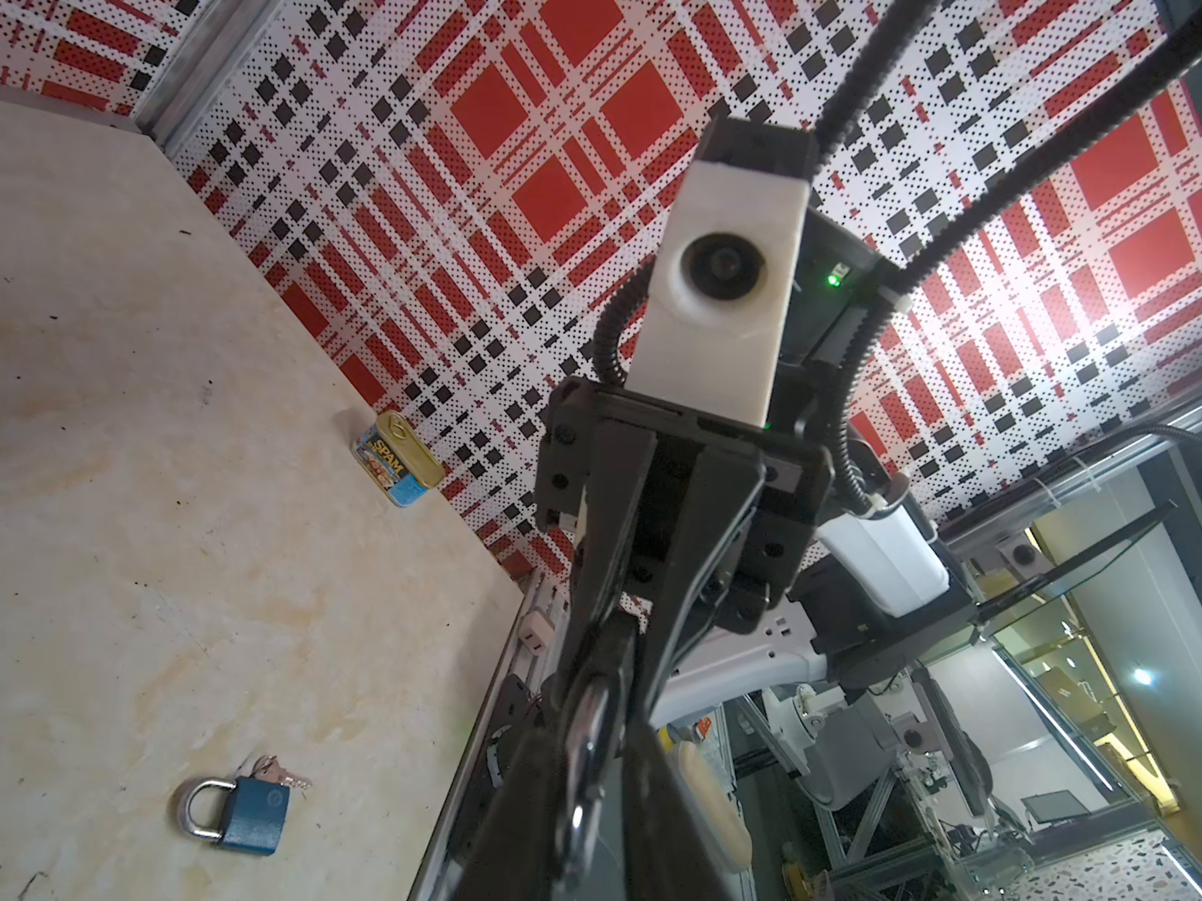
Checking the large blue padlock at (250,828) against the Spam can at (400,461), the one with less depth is the large blue padlock.
